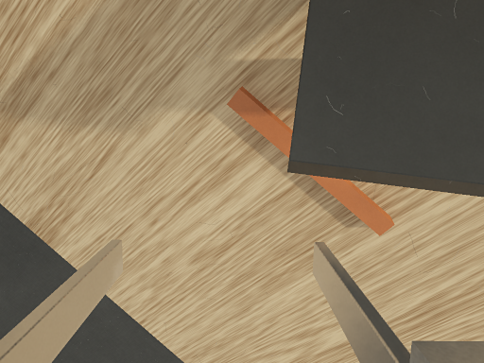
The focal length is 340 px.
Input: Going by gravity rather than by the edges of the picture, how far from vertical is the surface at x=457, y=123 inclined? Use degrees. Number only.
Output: 52
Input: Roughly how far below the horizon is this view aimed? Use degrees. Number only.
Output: 65
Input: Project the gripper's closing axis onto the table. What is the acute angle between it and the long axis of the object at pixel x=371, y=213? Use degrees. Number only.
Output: 38
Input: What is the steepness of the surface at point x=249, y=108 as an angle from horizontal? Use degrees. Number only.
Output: 0
